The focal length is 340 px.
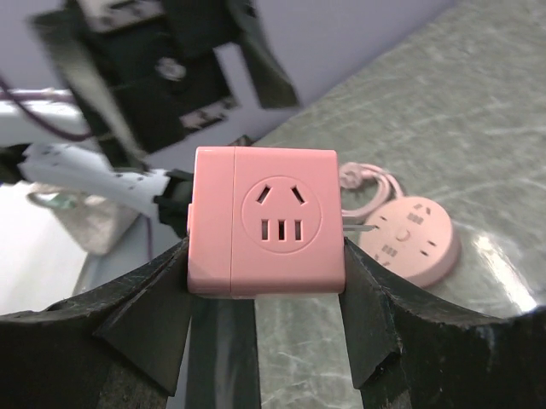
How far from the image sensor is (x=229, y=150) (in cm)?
13.4

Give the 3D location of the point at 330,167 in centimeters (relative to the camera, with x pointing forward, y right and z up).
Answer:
(13.8, 2.1, 1.4)

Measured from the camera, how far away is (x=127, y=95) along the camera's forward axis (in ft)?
0.74

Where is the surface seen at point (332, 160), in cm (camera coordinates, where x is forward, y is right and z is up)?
(13.9, 2.2, 1.7)

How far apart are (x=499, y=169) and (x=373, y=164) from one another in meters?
0.16

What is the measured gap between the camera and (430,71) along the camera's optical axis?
0.53 m

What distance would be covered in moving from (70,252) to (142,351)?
115.9 centimetres

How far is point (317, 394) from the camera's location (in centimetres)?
34.7

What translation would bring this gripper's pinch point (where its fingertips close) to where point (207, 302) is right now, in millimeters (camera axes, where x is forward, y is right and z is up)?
(374, -107, -139)

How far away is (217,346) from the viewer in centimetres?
46.1

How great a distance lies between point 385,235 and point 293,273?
0.910 ft

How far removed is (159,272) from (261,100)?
16.8 cm

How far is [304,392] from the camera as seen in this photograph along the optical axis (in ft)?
1.17

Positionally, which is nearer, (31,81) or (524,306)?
(524,306)

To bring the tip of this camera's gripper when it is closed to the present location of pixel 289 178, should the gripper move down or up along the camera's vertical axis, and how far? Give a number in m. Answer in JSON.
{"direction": "up", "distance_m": 0.028}

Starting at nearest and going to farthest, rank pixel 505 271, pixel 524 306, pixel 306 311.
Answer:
pixel 524 306 → pixel 505 271 → pixel 306 311

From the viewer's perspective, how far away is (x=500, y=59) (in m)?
0.46

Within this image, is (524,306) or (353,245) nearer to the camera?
(353,245)

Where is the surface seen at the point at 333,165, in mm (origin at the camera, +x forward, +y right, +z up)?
(138, 22, 15)

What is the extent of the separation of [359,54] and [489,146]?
15.35 inches

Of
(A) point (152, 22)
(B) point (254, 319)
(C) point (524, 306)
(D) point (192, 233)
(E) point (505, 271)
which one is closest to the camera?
(D) point (192, 233)

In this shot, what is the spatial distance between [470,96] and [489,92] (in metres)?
0.02

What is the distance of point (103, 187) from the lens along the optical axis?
1.558 feet

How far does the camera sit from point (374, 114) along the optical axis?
554 mm

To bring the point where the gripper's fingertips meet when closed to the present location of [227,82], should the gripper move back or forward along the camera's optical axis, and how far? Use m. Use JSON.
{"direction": "forward", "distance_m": 0.109}

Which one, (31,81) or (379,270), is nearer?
(379,270)

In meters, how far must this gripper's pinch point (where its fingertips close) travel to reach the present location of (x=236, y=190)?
0.03
